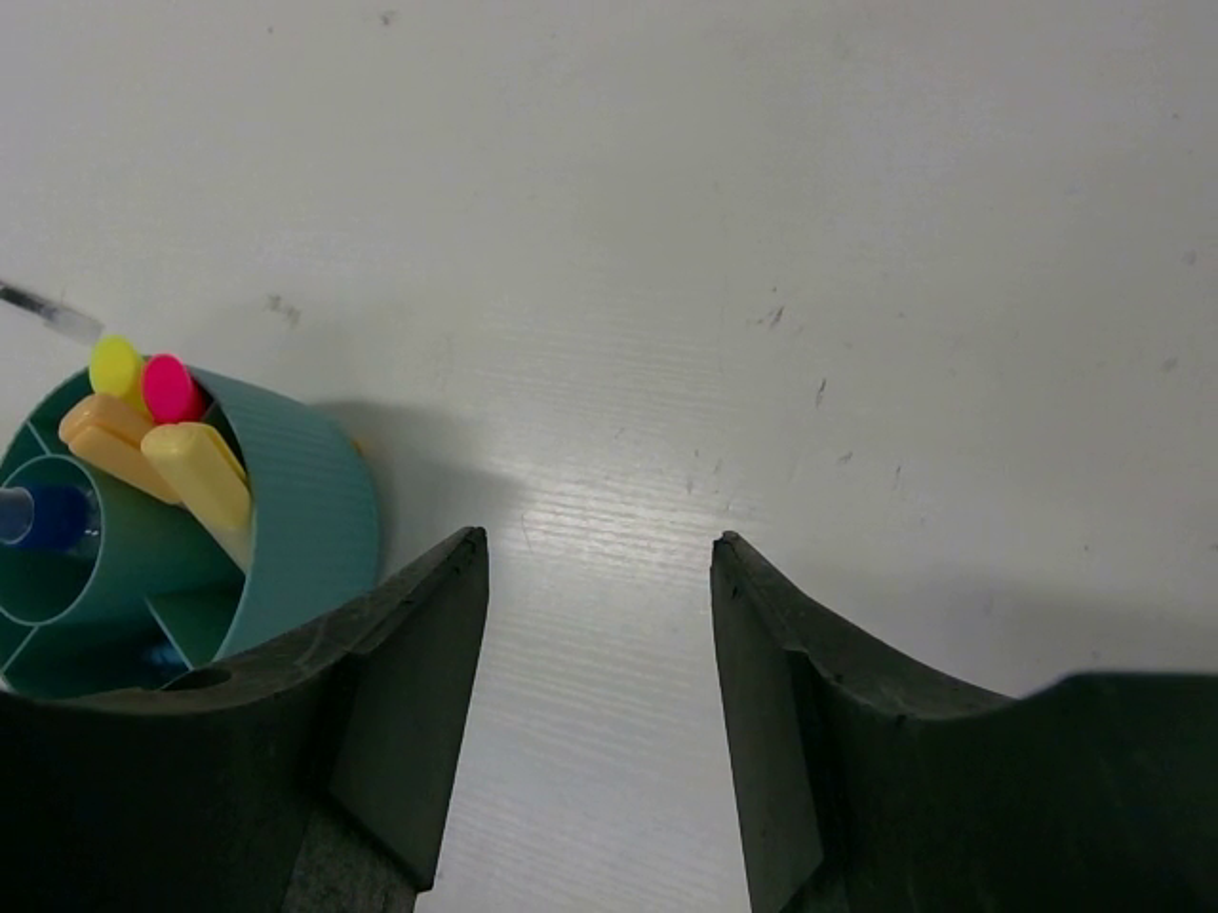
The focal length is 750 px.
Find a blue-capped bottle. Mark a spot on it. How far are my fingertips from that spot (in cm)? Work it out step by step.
Where the fingertips would meet: pixel (596, 547), depth: about 14.9 cm
Blue-capped bottle: pixel (44, 518), depth: about 25.1 cm
Ahead = object depth - fingertip depth = 25.1 - 14.9 = 10.2 cm
Right of the fingertips: about -19.1 cm
Down from the fingertips: about 0.4 cm
Distance = sqrt(ahead^2 + right^2 + down^2) = sqrt(10.2^2 + (-19.1)^2 + 0.4^2) = 21.7 cm
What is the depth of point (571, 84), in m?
0.358
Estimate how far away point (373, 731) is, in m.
0.086
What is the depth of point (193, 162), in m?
0.434
